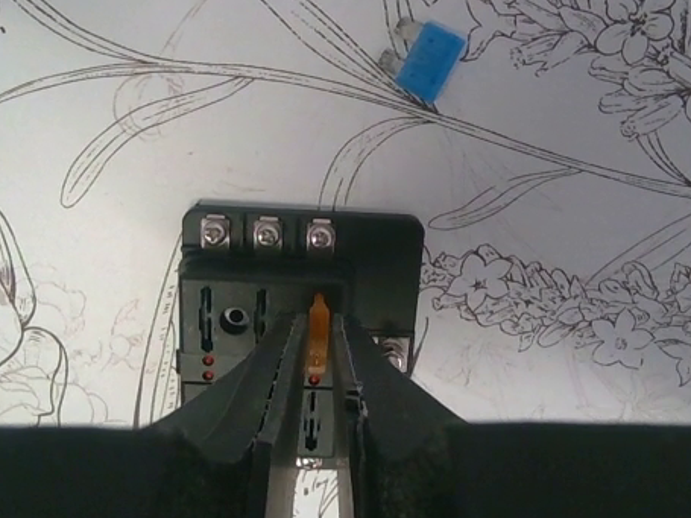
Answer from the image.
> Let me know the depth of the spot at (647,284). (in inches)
~7.4 in
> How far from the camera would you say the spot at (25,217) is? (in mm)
~173 mm
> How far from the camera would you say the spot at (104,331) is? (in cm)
~18.4 cm
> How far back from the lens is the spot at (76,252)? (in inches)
~6.9 in
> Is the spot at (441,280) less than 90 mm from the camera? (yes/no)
No
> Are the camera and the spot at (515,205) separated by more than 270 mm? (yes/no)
No
